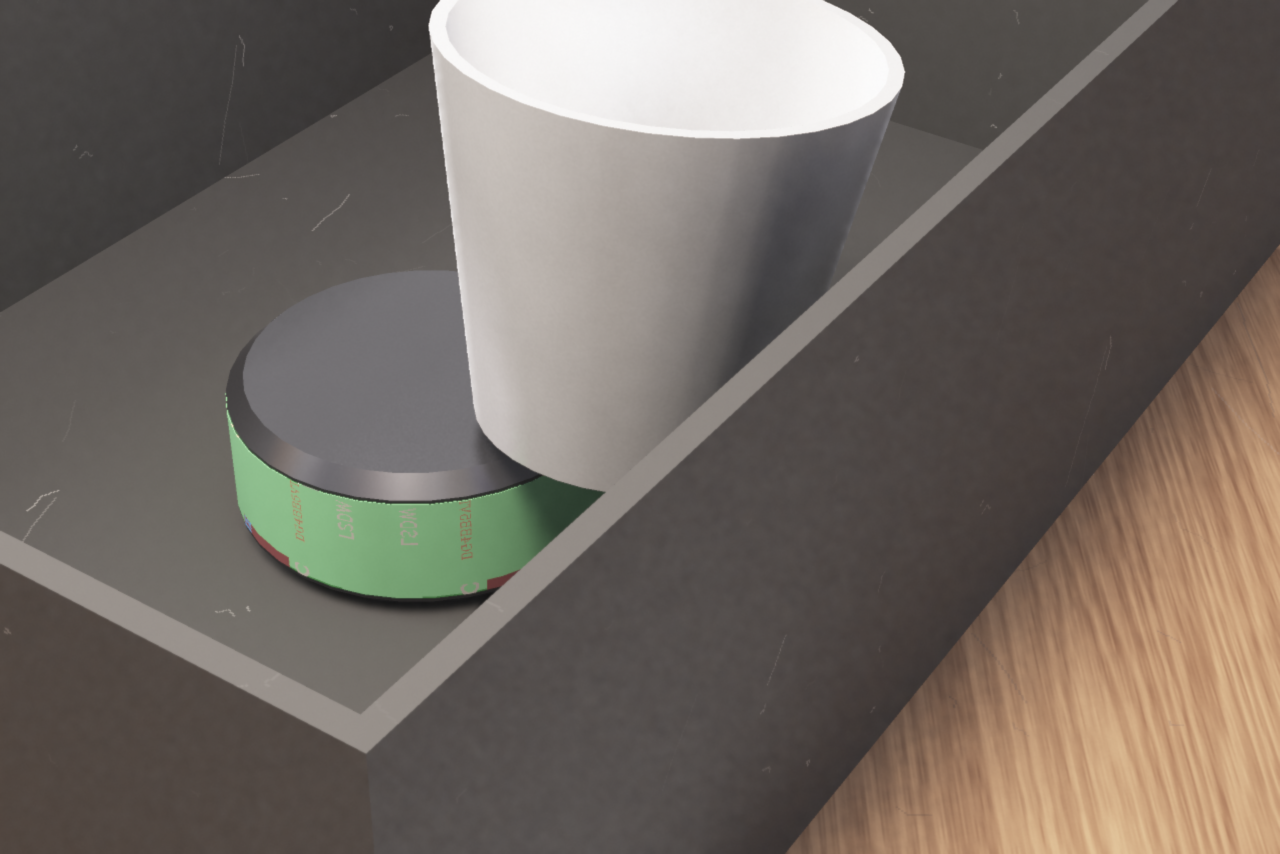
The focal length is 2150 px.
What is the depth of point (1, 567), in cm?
28.6
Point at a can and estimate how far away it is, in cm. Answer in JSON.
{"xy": [382, 449], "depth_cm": 44.2}
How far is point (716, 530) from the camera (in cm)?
32.5
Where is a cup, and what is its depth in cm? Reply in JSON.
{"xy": [641, 218], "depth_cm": 38.1}
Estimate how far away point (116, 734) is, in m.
0.291
